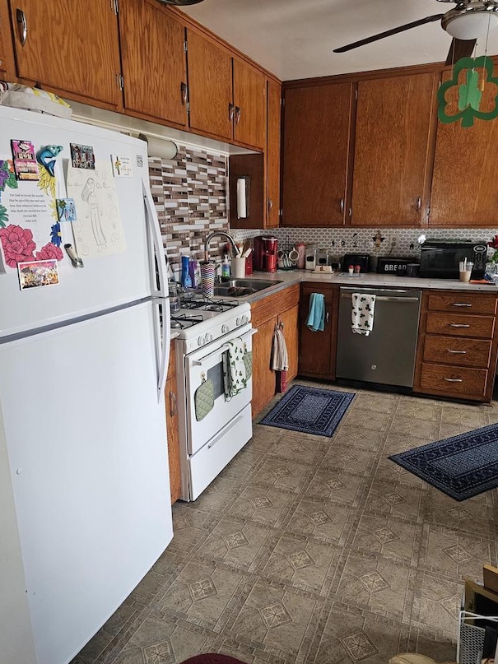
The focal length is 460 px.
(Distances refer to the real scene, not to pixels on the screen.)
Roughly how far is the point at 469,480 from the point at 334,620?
4.38ft

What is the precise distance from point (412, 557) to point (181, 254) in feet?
7.54

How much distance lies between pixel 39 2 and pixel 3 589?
1898 mm

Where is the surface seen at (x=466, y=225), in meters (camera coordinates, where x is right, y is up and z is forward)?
(1.74, 0.86, 3.71)

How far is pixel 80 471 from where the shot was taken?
145 cm

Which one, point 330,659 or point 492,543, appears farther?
point 492,543

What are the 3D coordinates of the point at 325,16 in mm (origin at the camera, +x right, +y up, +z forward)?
(419, 1726, 2524)

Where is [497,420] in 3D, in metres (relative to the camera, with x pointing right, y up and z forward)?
(1.82, -0.65, 3.40)

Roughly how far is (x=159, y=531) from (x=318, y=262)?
2955mm

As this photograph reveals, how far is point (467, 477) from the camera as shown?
2.68m

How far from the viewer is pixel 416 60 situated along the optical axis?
343 centimetres

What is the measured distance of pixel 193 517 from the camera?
233 cm

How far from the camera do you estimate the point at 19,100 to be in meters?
1.27

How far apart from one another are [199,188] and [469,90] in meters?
1.94

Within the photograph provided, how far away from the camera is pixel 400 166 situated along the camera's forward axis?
12.4ft

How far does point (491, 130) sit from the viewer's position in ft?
11.5

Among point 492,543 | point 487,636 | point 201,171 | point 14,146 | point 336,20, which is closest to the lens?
point 14,146

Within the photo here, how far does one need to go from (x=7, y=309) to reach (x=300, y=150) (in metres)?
3.43

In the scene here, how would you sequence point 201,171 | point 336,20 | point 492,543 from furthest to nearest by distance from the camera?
point 201,171, point 336,20, point 492,543

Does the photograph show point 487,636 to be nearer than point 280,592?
Yes

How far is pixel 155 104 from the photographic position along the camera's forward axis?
235 cm

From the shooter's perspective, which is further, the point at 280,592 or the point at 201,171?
the point at 201,171

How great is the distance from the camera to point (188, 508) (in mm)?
2397
